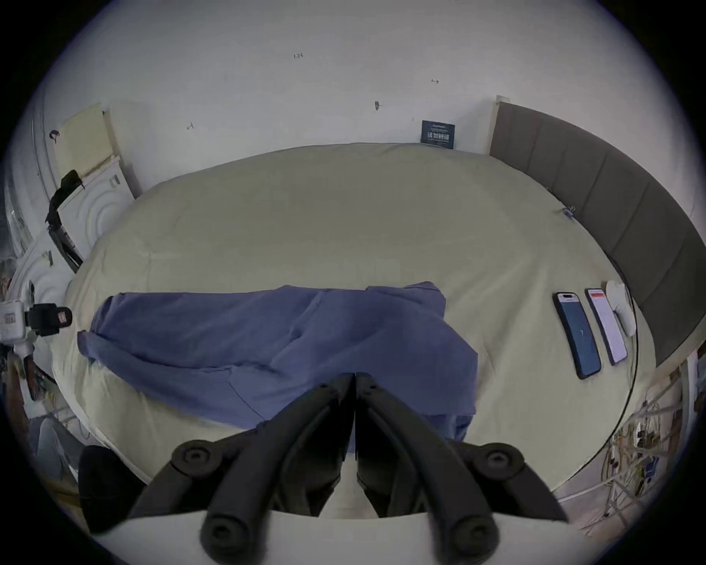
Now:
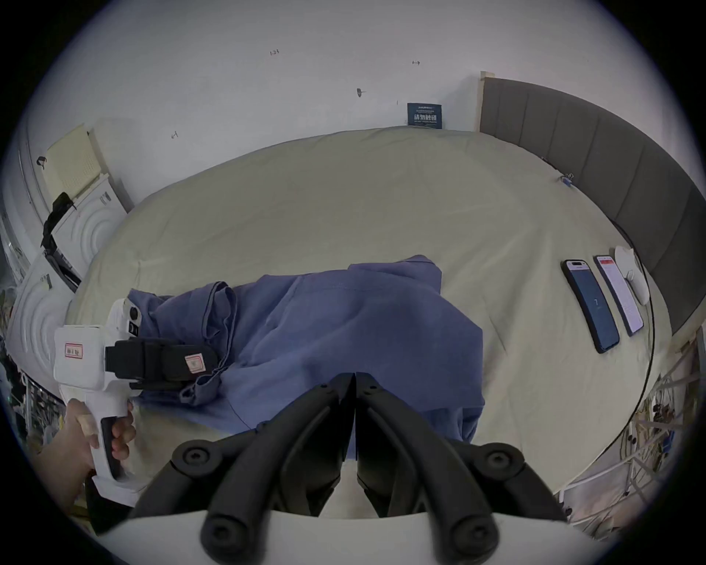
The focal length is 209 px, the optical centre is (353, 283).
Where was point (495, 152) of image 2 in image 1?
[503, 179]
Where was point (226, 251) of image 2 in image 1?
[241, 254]
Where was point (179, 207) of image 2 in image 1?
[190, 201]
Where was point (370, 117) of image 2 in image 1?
[385, 131]
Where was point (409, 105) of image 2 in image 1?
[424, 122]
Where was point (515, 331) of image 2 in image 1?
[505, 354]
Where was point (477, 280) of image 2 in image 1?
[475, 307]
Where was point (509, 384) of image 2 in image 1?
[496, 400]
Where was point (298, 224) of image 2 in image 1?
[314, 236]
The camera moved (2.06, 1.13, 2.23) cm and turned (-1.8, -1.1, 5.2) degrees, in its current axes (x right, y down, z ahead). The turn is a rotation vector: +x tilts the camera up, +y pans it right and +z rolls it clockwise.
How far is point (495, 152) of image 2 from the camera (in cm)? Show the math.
Match in image 1: (503, 179)
Lens distortion: too large to triangulate
Estimated depth ≈ 46.4 cm
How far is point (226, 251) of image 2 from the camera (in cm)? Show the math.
Match in image 1: (241, 254)
Lens distortion: too large to triangulate
Estimated depth ≈ 29.1 cm
